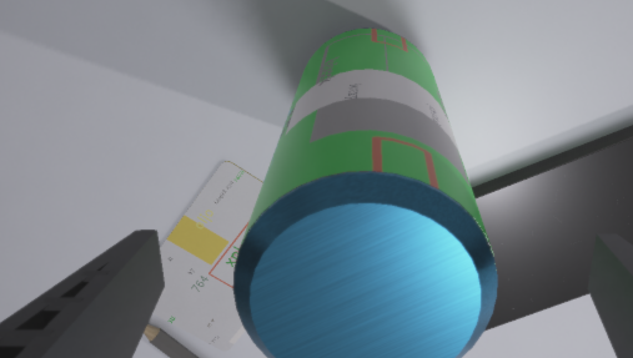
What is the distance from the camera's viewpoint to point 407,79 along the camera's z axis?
174 mm

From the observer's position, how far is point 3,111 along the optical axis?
0.257 metres

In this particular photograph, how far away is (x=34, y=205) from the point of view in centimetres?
27.5

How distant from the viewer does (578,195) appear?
244 millimetres

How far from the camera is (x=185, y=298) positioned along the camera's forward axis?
290 millimetres

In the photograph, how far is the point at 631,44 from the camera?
0.222 metres
